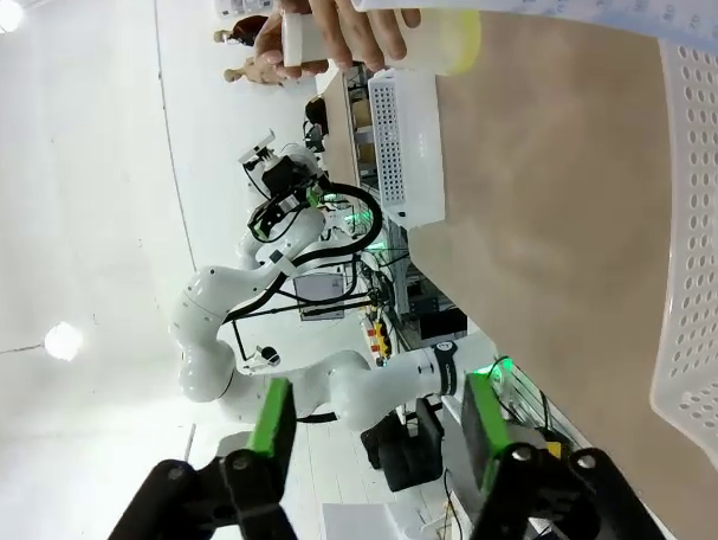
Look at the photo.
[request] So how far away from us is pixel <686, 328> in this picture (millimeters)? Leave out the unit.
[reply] 205
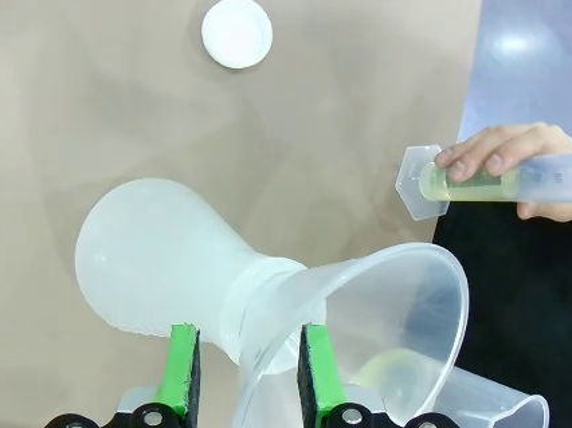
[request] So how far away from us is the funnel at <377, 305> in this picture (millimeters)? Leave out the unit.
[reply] 184
